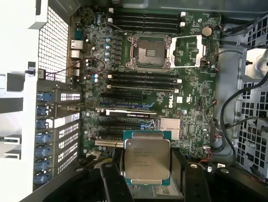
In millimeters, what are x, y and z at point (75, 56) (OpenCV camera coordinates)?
(-118, -93, 328)

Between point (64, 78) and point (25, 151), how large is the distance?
0.15m

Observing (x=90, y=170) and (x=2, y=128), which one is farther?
(x=2, y=128)

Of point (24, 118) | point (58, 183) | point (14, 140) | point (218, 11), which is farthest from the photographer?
point (14, 140)

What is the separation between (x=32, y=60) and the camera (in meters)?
0.21

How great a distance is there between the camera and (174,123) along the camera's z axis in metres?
0.35

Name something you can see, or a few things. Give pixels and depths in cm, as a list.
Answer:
- cpu (146,161): 15.6 cm
- green circuit board (197,109): 35.7 cm

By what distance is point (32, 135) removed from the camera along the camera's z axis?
0.699 feet

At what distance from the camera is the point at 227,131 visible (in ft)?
1.20

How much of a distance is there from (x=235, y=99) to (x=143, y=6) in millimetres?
285

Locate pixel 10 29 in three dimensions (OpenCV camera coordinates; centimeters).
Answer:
(-29.0, -17.1, 38.2)

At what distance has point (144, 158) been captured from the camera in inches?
6.15

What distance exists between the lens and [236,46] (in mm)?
364

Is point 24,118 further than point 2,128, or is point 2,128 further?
point 2,128

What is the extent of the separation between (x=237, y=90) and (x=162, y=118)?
0.597 ft

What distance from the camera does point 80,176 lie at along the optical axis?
9.5 cm

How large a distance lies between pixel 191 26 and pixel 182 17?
31 millimetres

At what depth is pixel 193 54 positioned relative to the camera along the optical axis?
1.150ft
